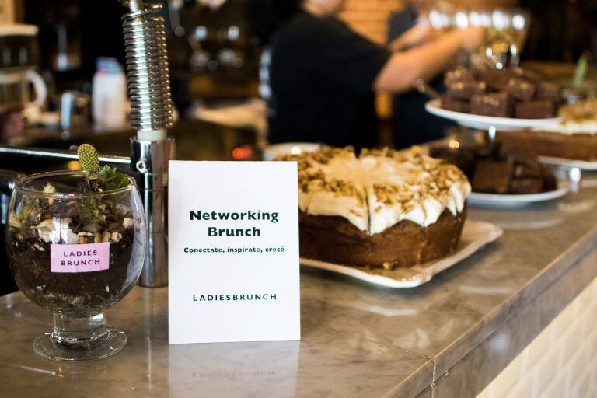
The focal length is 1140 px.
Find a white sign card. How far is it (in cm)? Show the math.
Location: (233, 251)
Opposite edges: (232, 162), (233, 340)
Apparent size = √((233 - 232)² + (340 - 162)²) = 178 px
Physical size ≈ 15.5 cm
Distance from the camera = focal length × physical size / apparent size = 1140 × 15.5 / 178 = 99.3 cm
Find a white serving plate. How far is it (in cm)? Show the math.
Location: (422, 270)
Opposite edges: (302, 264), (501, 235)
Apparent size = √((501 - 302)² + (264 - 235)²) = 201 px
Physical size ≈ 20.4 cm
Distance from the camera = focal length × physical size / apparent size = 1140 × 20.4 / 201 = 115.7 cm
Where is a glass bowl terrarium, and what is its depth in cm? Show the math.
Location: (76, 253)
Opposite edges: (78, 359), (79, 148)
Apparent size = √((79 - 78)² + (359 - 148)²) = 211 px
Physical size ≈ 17.3 cm
Distance from the camera = focal length × physical size / apparent size = 1140 × 17.3 / 211 = 93.5 cm
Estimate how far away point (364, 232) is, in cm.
115.1
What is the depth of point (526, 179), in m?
1.506
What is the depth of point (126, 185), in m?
0.957
